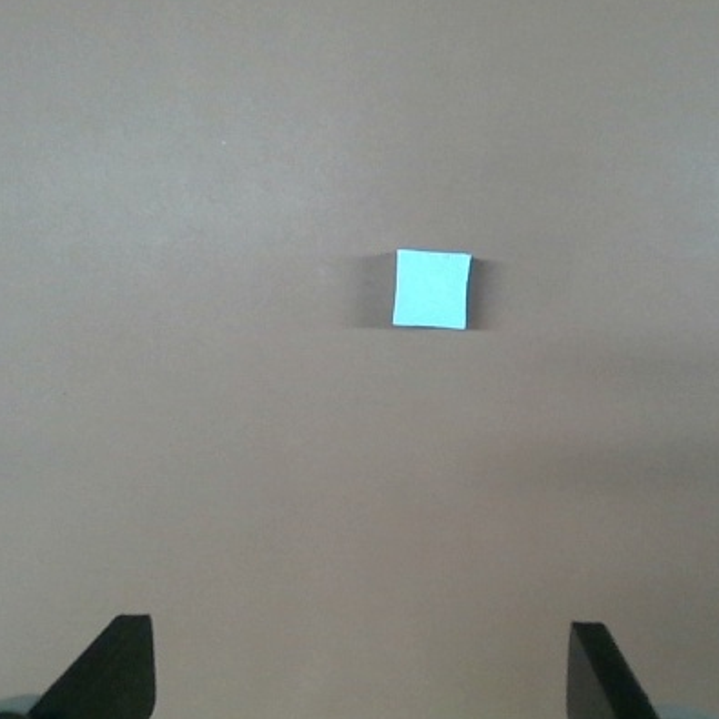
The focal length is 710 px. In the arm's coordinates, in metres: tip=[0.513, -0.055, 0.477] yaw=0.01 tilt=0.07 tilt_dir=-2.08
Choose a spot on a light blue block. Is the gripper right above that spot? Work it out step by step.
Light blue block: at (430, 277)
Spot straight below the gripper: (413, 386)
Gap right in the image ≈ 0.017 m
Gap up in the image ≈ 0.096 m
Image right, in the arm's axes = (cos(yaw), sin(yaw)) = (cos(0.01), sin(0.01)) = (1.000, 0.010)
Image up, in the arm's axes = (-sin(yaw), cos(yaw)) = (-0.010, 1.000)
Move = gap right · image right + gap up · image up = 0.017 · (1.000, 0.010) + 0.096 · (-0.010, 1.000) = (0.016, 0.096) m
Goal = tip + move = (0.513, -0.055) + (0.016, 0.096) = (0.529, 0.041) m
Distance to move = √(0.016² + 0.096²) = 0.097 m
Lined up (within 0.02 m)? 0.097 ≥ 0.02, so no
